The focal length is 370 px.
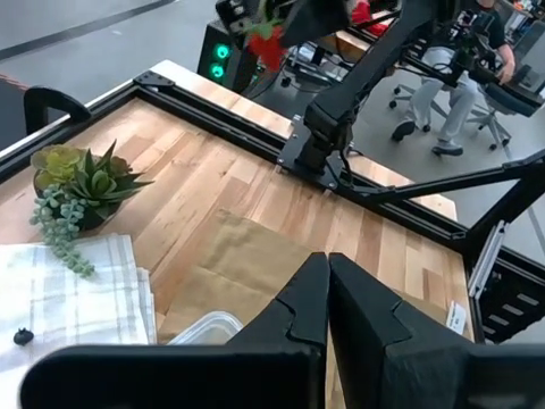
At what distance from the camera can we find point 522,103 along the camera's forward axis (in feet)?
10.605

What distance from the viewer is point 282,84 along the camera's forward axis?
113.01 inches

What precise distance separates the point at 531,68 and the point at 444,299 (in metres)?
3.778

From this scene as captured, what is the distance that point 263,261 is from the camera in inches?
21.77

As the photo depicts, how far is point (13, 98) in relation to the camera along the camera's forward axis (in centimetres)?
200.3

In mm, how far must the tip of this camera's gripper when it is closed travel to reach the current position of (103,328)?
360

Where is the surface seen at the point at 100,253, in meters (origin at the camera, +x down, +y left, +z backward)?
(0.059, 0.205, -0.454)

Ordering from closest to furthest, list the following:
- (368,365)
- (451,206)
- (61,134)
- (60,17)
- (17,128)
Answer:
(368,365)
(61,134)
(451,206)
(17,128)
(60,17)

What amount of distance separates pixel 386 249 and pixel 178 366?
0.669 metres

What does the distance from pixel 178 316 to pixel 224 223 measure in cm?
17.2

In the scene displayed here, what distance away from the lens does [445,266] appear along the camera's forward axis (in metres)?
0.684

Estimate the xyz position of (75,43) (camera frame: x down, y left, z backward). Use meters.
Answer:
(-1.100, 1.342, -2.612)

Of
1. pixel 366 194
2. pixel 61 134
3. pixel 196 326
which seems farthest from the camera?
pixel 366 194

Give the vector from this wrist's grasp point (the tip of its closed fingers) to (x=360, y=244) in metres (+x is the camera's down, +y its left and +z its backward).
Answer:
(0.052, -0.140, -0.542)

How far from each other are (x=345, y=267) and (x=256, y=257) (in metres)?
0.467

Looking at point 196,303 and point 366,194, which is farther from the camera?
point 366,194

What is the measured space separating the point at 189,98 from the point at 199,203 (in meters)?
0.281

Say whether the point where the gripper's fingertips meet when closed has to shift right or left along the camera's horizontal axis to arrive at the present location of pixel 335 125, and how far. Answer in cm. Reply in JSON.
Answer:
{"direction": "right", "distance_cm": 9.4}

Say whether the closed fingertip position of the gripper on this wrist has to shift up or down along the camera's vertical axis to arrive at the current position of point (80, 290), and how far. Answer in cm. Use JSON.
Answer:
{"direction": "down", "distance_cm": 7.4}

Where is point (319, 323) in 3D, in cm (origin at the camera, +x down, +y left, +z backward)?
(2.1, -0.8, -6.4)

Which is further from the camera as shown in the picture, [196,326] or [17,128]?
[17,128]

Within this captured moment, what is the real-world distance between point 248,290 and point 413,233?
1.283 ft

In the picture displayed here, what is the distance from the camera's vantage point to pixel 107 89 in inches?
93.29

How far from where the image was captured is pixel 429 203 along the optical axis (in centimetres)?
81.6

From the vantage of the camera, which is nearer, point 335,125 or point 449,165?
point 335,125

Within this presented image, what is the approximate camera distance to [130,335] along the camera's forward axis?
1.296 feet

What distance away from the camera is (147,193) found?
22.65 inches
